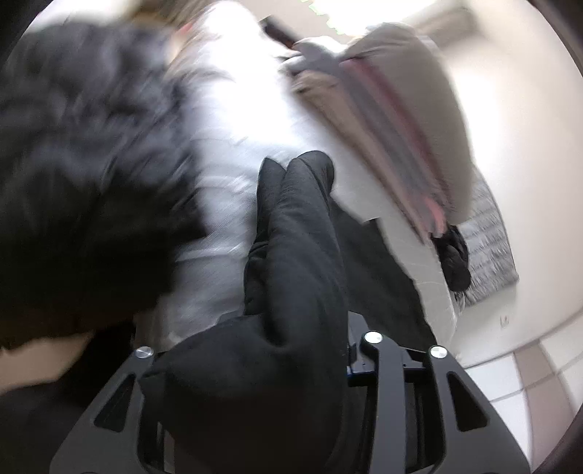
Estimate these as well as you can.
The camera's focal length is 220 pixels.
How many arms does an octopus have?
An octopus has eight arms.
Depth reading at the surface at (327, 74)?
Around 51.0 centimetres.
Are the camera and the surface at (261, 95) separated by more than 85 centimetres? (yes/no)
No
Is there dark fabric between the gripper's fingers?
Yes, dark fabric is held between the gripper's fingers.
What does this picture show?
A gripper is holding up a bunched piece of dark fabric in front of a blurry indoor scene with a pale surface and a stack of what look like folded textiles or cushions.
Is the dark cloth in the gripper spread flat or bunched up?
Bunched up.
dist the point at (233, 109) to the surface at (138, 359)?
That's roughly 29.4 centimetres.
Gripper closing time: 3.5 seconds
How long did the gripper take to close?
The gripper took 3.5 seconds to close.
